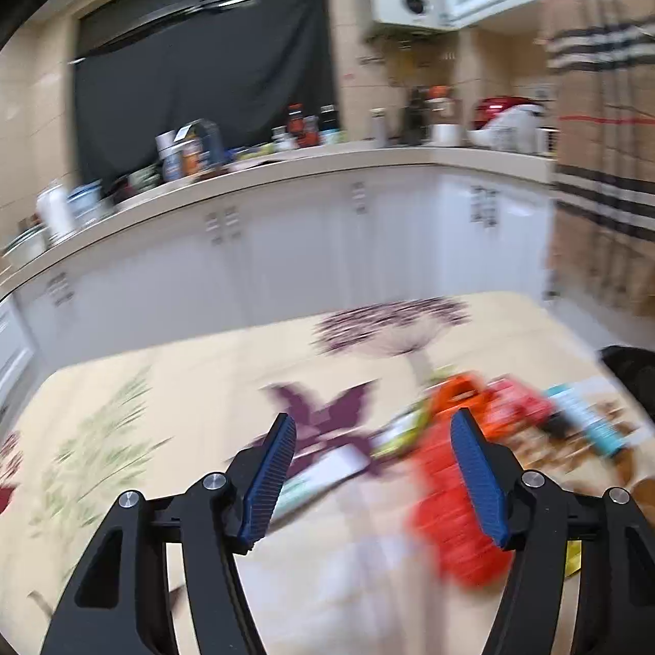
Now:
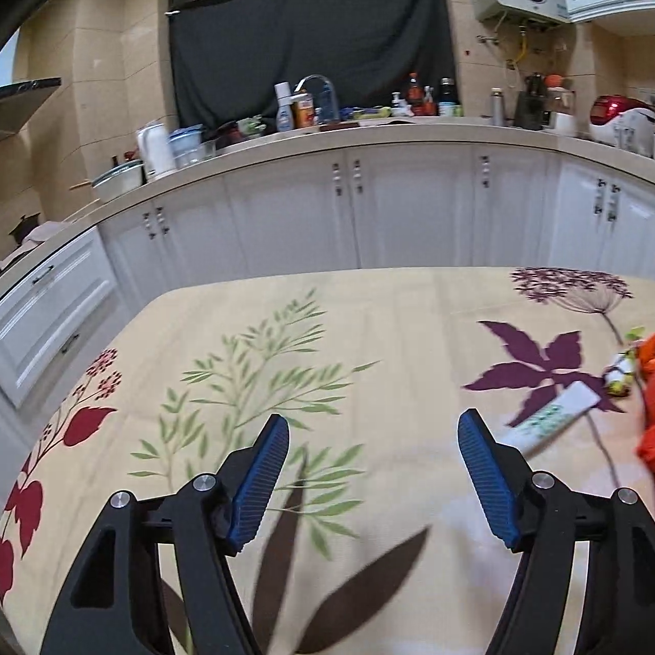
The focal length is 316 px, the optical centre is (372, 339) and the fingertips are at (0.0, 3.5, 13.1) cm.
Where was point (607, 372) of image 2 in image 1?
[384, 430]
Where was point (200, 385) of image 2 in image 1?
[66, 463]
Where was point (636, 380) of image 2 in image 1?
[422, 436]
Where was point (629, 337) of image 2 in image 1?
[430, 382]
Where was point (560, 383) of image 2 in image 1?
[324, 449]
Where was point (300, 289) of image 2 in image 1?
[138, 368]
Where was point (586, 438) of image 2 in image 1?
[338, 512]
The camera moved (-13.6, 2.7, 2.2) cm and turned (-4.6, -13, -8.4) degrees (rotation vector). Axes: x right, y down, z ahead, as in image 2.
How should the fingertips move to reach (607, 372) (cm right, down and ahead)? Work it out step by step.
Match in image 1: (384, 430)
Lens distortion: too large to triangulate
Estimated depth ~ 19.4 cm
Right of the camera ~ 18.1 cm
Down from the camera ~ 2.5 cm
Offset = (right, down, depth) - fingertips = (18.1, 2.5, 19.4) - (0.0, 3.5, 13.1) = (18.1, -1.0, 6.3) cm
Between the fingers? no
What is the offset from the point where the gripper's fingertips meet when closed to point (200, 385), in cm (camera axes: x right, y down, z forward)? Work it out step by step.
Match in image 1: (66, 463)
Lens distortion: too large to triangulate
Estimated depth ~ 24.3 cm
Right of the camera ~ -15.0 cm
Down from the camera ~ 4.0 cm
Offset = (right, down, depth) - fingertips = (-15.0, 4.0, 24.3) - (0.0, 3.5, 13.1) = (-15.0, 0.5, 11.2) cm
Between the fingers? no
